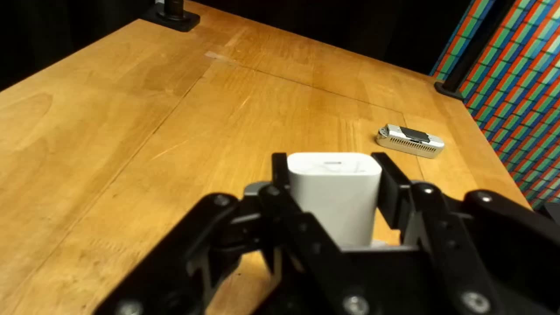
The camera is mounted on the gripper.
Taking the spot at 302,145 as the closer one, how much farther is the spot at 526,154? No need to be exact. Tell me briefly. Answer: It's 0.57 meters farther away.
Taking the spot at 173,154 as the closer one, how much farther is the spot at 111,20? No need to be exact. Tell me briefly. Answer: It's 0.25 meters farther away.
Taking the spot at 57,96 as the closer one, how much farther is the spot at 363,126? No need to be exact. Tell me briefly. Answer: It's 0.12 meters farther away.
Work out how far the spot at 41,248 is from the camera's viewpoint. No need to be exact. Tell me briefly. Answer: Somewhere near 0.22 meters.
